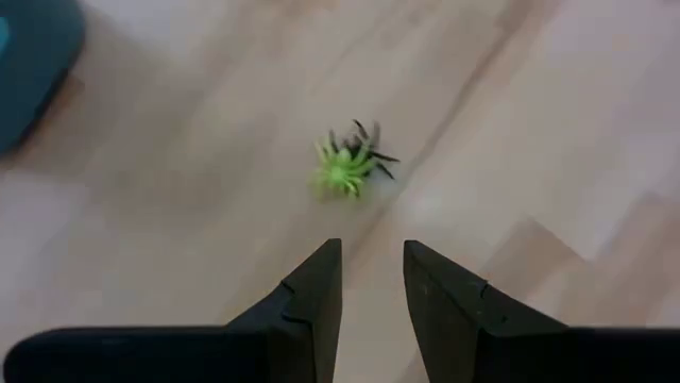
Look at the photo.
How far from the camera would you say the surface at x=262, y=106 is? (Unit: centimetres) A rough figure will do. 16
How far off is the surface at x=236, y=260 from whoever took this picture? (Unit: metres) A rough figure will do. 0.16
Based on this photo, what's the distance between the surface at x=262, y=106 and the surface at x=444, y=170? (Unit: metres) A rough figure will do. 0.09
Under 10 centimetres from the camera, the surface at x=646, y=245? No
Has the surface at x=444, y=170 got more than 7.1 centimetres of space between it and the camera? Yes
